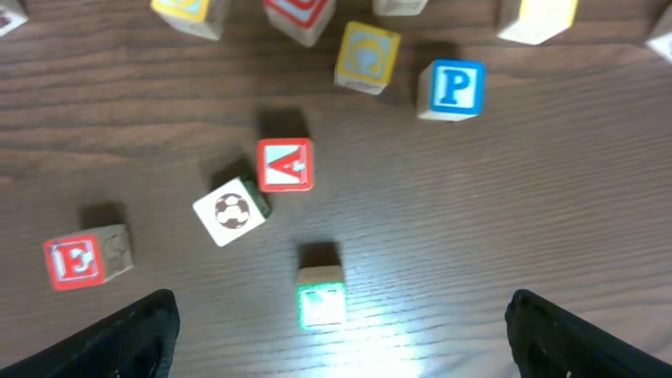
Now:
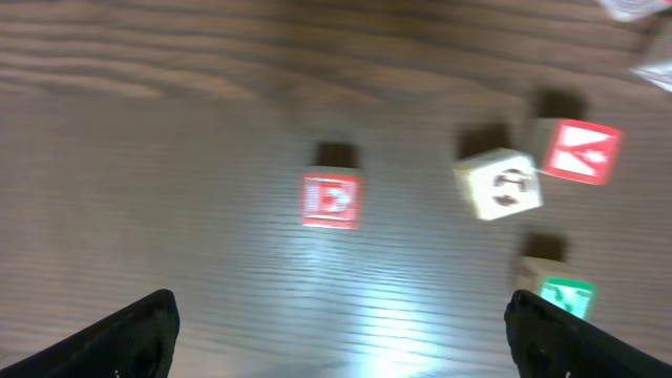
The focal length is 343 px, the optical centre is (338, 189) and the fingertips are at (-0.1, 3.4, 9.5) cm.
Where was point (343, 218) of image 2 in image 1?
[91, 275]
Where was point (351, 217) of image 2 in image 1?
[96, 273]
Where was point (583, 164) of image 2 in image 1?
[288, 175]
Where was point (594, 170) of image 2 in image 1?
[299, 178]
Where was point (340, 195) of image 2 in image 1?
[82, 255]
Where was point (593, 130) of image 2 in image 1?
[286, 144]
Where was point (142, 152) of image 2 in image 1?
out of view
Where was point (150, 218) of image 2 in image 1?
out of view
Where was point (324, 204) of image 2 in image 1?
[73, 265]
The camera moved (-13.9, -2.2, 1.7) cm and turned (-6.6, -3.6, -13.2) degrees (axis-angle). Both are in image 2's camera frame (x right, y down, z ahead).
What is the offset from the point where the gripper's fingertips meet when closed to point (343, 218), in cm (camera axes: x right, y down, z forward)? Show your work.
Match in image 1: (91, 275)
Lens distortion: small
Without the rotation = (91, 275) rotated by (6.6, 3.6, 13.2) degrees = (117, 179)
Parallax in x = 117 - 343 = -226 px
Pixels from centre = 117 - 338 = -221 px
Depth = (focal length * move right - pixels from centre * move ahead) / parallax = (343 * (-13.9) - (-221) * 1.7) / (-226) = (-4767.7 - (-375.7)) / (-226) = -4392 / (-226) = 19.4 cm
Right of the camera = (x - centre x) * depth / focal length = (343 - 338) * 19.4 / 343 = 0.3 cm
Down from the camera = (y - centre y) * depth / focal length = (218 - 189) * 19.4 / 343 = 1.6 cm
From the fingertips = (right, down, depth) - fingertips = (0.3, 1.6, 19.4) - (-0.1, 3.4, 9.5) = (0.4, -1.8, 9.9) cm
Between the fingers? no
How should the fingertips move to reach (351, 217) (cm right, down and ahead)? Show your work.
Match in image 1: (96, 273)
Lens distortion: small
Without the rotation = (96, 273) rotated by (6.6, 3.6, 13.2) degrees = (122, 178)
Parallax in x = 122 - 351 = -229 px
Pixels from centre = 122 - 338 = -216 px
Depth = (focal length * move right - pixels from centre * move ahead) / parallax = (343 * (-13.9) - (-216) * 1.7) / (-229) = (-4767.7 - (-367.2)) / (-229) = -4400.5 / (-229) = 19.2 cm
Right of the camera = (x - centre x) * depth / focal length = (351 - 338) * 19.2 / 343 = 0.7 cm
Down from the camera = (y - centre y) * depth / focal length = (217 - 189) * 19.2 / 343 = 1.6 cm
From the fingertips = (right, down, depth) - fingertips = (0.7, 1.6, 19.2) - (-0.1, 3.4, 9.5) = (0.8, -1.8, 9.7) cm
Between the fingers? no
